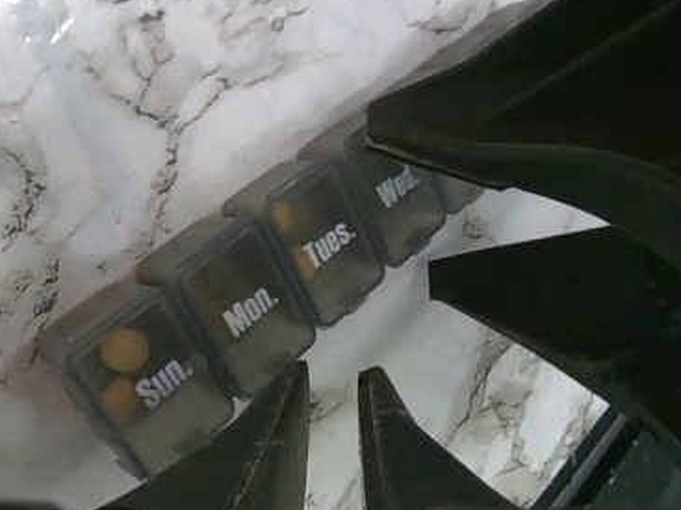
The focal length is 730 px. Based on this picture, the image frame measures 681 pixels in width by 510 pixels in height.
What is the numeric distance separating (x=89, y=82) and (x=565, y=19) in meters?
0.109

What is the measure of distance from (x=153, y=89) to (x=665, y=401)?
148 mm

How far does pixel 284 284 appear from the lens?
0.586 feet

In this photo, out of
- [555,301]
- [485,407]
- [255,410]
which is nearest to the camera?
[255,410]

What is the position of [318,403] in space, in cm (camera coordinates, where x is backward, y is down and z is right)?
(-21.8, 4.5, -0.7)

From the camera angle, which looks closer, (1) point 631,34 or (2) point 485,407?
(1) point 631,34

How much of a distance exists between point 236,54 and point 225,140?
0.022 metres

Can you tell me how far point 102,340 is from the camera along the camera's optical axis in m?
0.150

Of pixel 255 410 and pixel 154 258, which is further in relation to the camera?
pixel 154 258

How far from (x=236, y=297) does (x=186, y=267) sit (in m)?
0.015

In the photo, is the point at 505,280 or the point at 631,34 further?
the point at 505,280

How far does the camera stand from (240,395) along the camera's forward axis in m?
0.173

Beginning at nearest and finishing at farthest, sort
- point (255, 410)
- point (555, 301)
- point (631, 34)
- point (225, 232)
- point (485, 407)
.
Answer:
point (255, 410), point (631, 34), point (225, 232), point (555, 301), point (485, 407)

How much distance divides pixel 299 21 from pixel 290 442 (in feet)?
0.441

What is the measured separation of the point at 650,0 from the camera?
15.9cm

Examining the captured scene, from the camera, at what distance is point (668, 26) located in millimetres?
143

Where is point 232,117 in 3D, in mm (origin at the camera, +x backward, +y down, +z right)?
(-193, -36, -28)

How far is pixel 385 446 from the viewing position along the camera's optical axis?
0.323 feet

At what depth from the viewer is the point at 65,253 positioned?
0.167 metres

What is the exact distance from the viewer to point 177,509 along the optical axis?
0.077 m

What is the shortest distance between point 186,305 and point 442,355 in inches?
4.63

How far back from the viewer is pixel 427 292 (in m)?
0.246

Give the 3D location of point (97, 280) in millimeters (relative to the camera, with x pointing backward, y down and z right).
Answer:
(-172, 6, -57)
